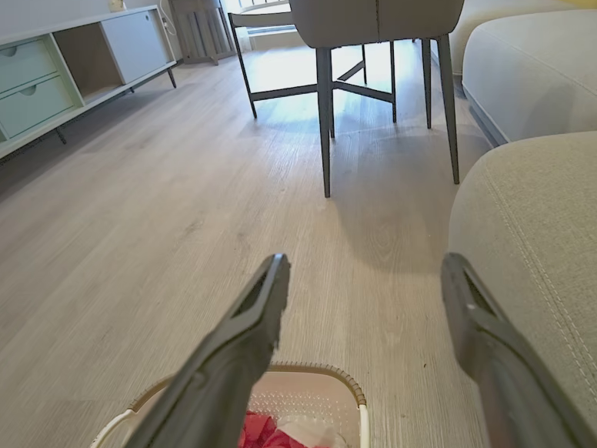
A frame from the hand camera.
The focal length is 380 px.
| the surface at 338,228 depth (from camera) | 1.0 meters |
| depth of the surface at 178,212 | 1.3 meters |
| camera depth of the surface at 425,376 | 0.6 meters |
